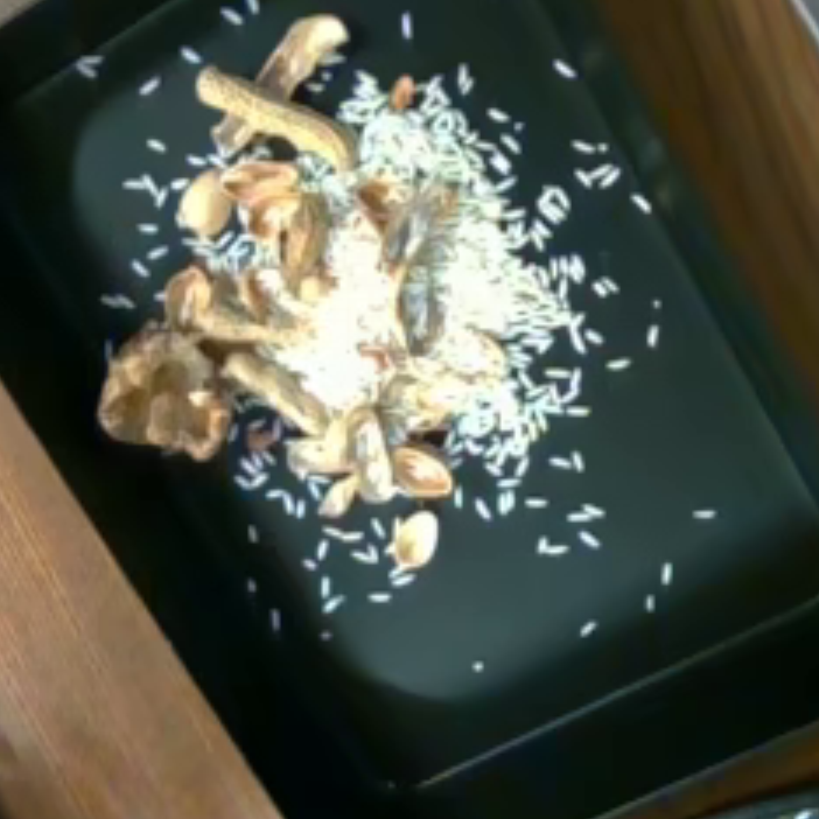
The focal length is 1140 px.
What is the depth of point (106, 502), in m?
0.335
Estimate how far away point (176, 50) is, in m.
0.330
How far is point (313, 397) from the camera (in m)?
0.338
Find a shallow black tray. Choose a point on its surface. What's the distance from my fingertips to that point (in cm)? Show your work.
Where the fingertips would meet: pixel (435, 694), depth ≈ 9.5 cm
Shallow black tray: pixel (449, 722), depth ≈ 36.4 cm
Forward = object depth - fingertip depth = 36.4 - 9.5 = 26.9 cm
Right of the fingertips ≈ 0.2 cm
Down from the fingertips ≈ 10.4 cm
Distance = √(forward² + right² + down²) = √(26.9² + 0.2² + 10.4²) = 28.8 cm
